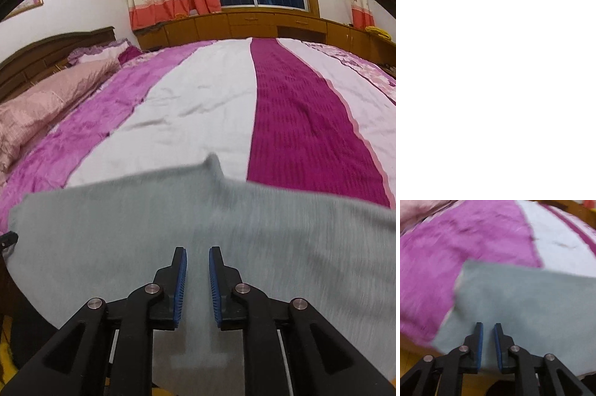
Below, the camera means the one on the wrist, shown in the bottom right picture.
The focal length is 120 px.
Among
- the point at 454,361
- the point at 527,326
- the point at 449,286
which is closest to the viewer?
the point at 454,361

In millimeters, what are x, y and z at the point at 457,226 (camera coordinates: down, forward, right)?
(-215, 279, -116)

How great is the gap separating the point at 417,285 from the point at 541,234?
0.375 metres

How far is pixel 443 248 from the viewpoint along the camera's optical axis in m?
0.208

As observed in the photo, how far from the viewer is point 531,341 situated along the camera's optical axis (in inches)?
4.58

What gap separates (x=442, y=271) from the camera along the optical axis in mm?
166

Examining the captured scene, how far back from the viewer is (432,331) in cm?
11.9

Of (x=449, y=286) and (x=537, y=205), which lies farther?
(x=537, y=205)

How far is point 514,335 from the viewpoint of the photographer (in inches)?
4.66

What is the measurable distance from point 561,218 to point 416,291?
933mm

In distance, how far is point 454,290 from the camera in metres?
0.132

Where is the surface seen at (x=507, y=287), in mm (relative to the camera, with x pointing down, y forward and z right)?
(-13, 145, 12)

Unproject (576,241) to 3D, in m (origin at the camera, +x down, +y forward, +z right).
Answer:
(-0.228, 0.350, 0.332)

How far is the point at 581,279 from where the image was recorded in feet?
0.621

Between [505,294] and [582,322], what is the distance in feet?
0.419

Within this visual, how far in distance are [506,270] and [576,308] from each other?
4.91 inches

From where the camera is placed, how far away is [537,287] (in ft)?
0.509

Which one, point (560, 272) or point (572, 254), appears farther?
point (572, 254)

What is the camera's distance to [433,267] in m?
0.168

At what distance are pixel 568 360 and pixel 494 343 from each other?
0.316ft

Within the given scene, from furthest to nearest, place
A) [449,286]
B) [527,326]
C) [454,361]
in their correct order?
[449,286] → [527,326] → [454,361]

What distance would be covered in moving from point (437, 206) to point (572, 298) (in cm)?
69.4

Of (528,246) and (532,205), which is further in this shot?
(532,205)
